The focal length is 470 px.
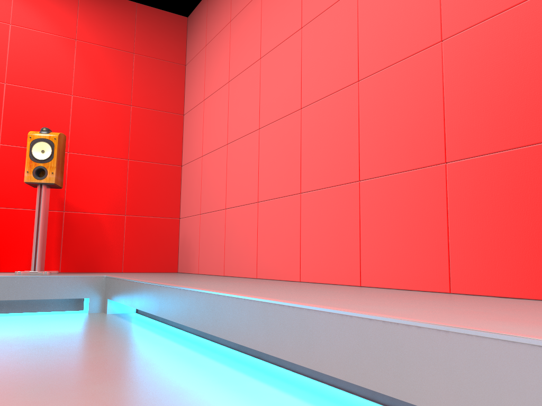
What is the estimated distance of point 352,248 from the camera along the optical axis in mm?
2256

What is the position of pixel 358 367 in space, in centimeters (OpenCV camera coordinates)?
(19, 35, 100)

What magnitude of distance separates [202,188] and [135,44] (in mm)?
1547

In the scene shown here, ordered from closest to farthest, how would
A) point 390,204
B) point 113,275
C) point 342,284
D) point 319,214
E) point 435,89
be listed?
point 435,89, point 390,204, point 342,284, point 319,214, point 113,275

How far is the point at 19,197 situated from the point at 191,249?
142cm

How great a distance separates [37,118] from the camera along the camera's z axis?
3846 millimetres

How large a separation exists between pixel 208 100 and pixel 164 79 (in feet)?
2.35

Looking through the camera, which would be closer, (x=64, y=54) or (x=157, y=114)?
(x=64, y=54)

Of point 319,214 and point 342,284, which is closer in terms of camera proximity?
point 342,284

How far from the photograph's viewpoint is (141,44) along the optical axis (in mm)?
4363

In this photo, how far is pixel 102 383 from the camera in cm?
138

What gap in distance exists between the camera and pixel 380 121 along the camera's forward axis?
7.08ft

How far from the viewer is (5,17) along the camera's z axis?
12.5 ft

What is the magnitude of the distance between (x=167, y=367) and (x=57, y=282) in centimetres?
183

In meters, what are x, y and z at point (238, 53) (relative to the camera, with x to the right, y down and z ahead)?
(-0.24, -1.13, 3.54)

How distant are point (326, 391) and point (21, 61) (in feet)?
12.3

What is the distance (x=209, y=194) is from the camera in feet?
12.5

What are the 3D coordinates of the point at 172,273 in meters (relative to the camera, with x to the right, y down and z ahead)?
(-0.89, 0.63, 4.22)

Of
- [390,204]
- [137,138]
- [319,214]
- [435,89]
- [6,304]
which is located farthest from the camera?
[137,138]

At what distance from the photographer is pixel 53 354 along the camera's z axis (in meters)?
1.77

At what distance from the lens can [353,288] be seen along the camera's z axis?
79.1 inches

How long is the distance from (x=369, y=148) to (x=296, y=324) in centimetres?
121

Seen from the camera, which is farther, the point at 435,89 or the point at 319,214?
the point at 319,214
